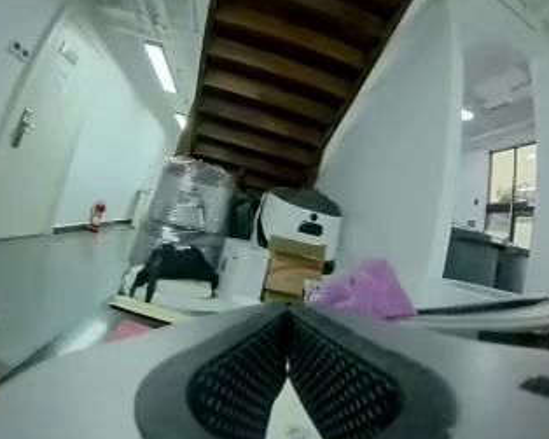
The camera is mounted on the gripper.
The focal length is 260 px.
- point (161, 13) z distance from camera: 1.8 m
- which nearer point (446, 55) or point (217, 42): Point (446, 55)
- point (126, 14) distance from point (161, 13): 0.4 m
- which farther point (76, 130) or point (126, 14): Point (76, 130)
- point (472, 254) depth: 1.2 m
- spatial distance point (76, 130) to point (217, 42): 1.9 m
